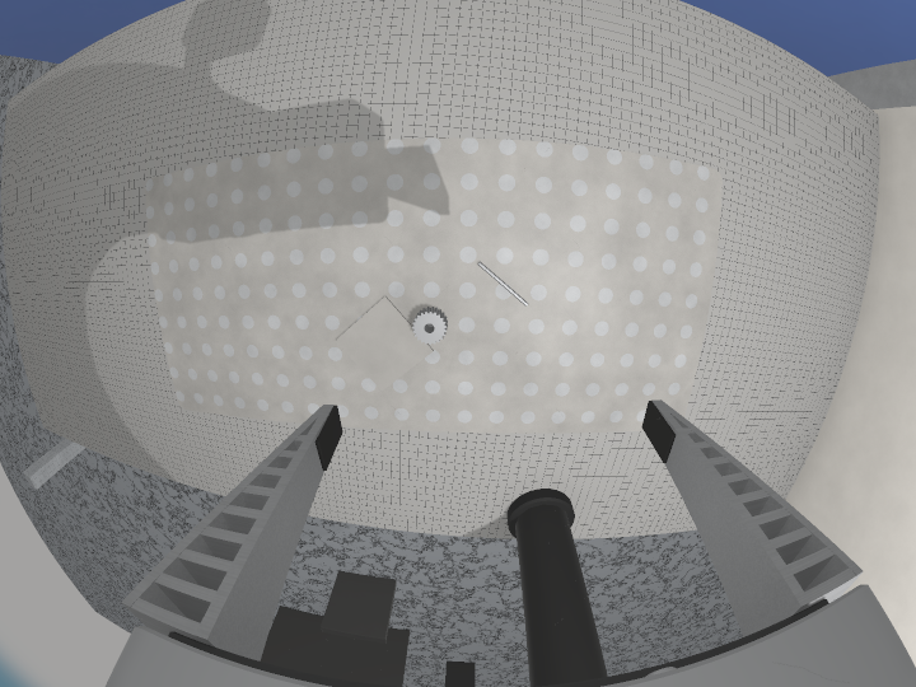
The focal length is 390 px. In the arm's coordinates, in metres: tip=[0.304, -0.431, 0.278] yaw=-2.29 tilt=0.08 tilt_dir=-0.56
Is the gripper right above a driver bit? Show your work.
Driver bit: pixel (501, 283)
Going straight down, the gripper lands at: (479, 279)
Offset right in the picture: about 0.022 m
Offset up in the picture: about -0.004 m
Picture right, in the arm's axes = (cos(yaw), sin(yaw)) = (cos(-2.29), sin(-2.29)) = (-0.659, -0.752)
Picture up, in the arm's axes = (-sin(yaw), cos(yaw)) = (0.752, -0.659)
Move = offset right * picture right + offset up * picture up = 0.022 * (-0.659, -0.752) + (-0.004) * (0.752, -0.659) = (-0.018, -0.014) m
Goal = tip + move = (0.304, -0.431) + (-0.018, -0.014) = (0.286, -0.445) m
Length of the move = sqrt((-0.018)^2 + (-0.014)^2) = 0.023 m
Lined up (within 0.02 m)? 0.023 >= 0.02, so no
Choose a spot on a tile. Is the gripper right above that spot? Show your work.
Tile: pixel (383, 344)
Going straight down, the gripper lands at: (479, 279)
Offset right in the picture: about -0.101 m
Offset up in the picture: about -0.067 m
Picture right, in the arm's axes = (cos(yaw), sin(yaw)) = (cos(-2.29), sin(-2.29)) = (-0.659, -0.752)
Picture up, in the arm's axes = (-sin(yaw), cos(yaw)) = (0.752, -0.659)
Move = offset right * picture right + offset up * picture up = -0.101 * (-0.659, -0.752) + (-0.067) * (0.752, -0.659) = (0.016, 0.120) m
Goal = tip + move = (0.304, -0.431) + (0.016, 0.120) = (0.320, -0.311) m
Length of the move = sqrt(0.016^2 + 0.120^2) = 0.121 m
Lined up (within 0.02 m)? 0.121 >= 0.02, so no
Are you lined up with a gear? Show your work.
Gear: pixel (426, 330)
Going straight down, the gripper lands at: (479, 279)
Offset right in the picture: about -0.054 m
Offset up in the picture: about -0.048 m
Picture right, in the arm's axes = (cos(yaw), sin(yaw)) = (cos(-2.29), sin(-2.29)) = (-0.659, -0.752)
Picture up, in the arm's axes = (-sin(yaw), cos(yaw)) = (0.752, -0.659)
Move = offset right * picture right + offset up * picture up = -0.054 * (-0.659, -0.752) + (-0.048) * (0.752, -0.659) = (-0.001, 0.072) m
Goal = tip + move = (0.304, -0.431) + (-0.001, 0.072) = (0.303, -0.359) m
Length of the move = sqrt((-0.001)^2 + 0.072^2) = 0.072 m
Lined up (within 0.02 m)? 0.072 >= 0.02, so no
